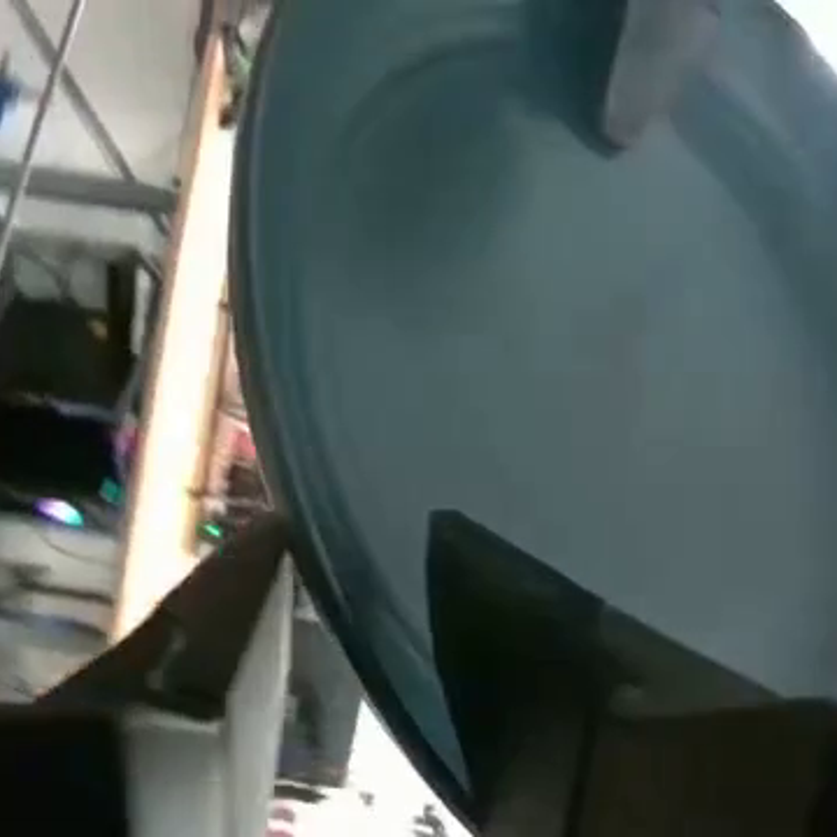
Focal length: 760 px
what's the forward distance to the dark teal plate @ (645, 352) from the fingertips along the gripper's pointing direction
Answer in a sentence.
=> Along where the gripper points, the separation between its tips and the dark teal plate is 7.5cm.
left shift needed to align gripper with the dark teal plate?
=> No
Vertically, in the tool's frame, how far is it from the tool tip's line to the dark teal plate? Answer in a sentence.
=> Relative to where the jaws point in the wrist view, the dark teal plate is 0.6cm up.
